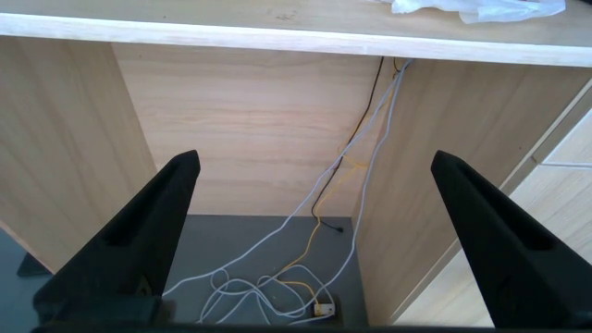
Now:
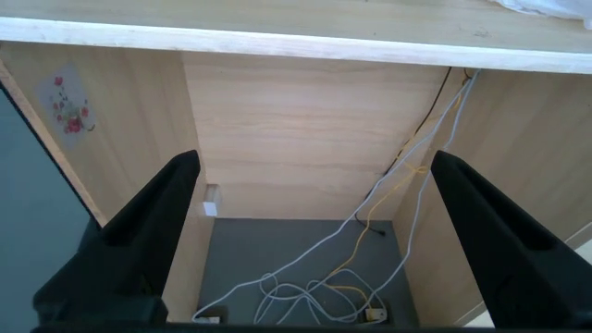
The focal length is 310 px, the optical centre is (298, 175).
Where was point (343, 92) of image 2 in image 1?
[280, 87]
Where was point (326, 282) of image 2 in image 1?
[277, 278]
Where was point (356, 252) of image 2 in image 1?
[311, 248]
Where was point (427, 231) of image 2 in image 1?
[374, 227]
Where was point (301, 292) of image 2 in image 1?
[250, 287]
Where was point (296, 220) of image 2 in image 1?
[255, 216]
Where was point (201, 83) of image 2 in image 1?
[137, 78]
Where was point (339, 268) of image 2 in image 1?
[291, 264]
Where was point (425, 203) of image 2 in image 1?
[373, 199]
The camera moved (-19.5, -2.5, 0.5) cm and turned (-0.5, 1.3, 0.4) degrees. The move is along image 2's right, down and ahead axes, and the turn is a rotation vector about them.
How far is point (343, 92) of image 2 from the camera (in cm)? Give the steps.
Same point in image 1: (280, 87)
Lens distortion: small
With the camera's turn undone = (280, 87) rotated by (0.5, -1.3, -0.4) degrees = (272, 84)
Disparity in x = 272 − 343 = -71 px
Pixels from centre = 272 − 298 = -26 px
Depth = (focal length × move right − pixels from centre × move ahead) / disparity = (310 × (-19.5) − (-26) × 0.5) / (-71) = (-6045 − (-13)) / (-71) = -6032 / (-71) = 85.0 cm
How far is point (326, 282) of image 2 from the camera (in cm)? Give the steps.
Same point in image 1: (277, 278)
Lens distortion: small
With the camera's turn undone = (277, 278) rotated by (0.5, -1.3, -0.4) degrees = (271, 275)
Disparity in x = 271 − 326 = -55 px
Pixels from centre = 271 − 298 = -27 px
Depth = (focal length × move right − pixels from centre × move ahead) / disparity = (310 × (-19.5) − (-27) × 0.5) / (-55) = (-6045 − (-13.5)) / (-55) = -6031.5 / (-55) = 109.7 cm
